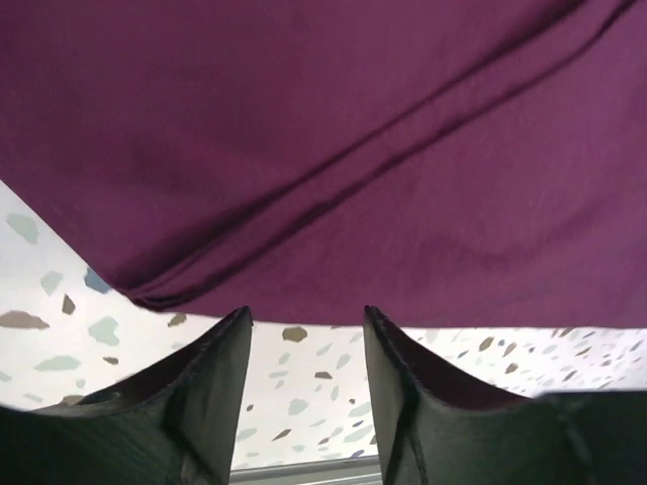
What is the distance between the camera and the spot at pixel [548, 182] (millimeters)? 212 mm
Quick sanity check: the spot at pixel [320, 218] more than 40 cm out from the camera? nope
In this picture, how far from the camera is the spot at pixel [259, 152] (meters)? 0.181 m
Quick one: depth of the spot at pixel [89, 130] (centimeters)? 15.3 cm
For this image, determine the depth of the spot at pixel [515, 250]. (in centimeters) 22.7 cm
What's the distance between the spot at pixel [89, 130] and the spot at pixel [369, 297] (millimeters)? 164 mm
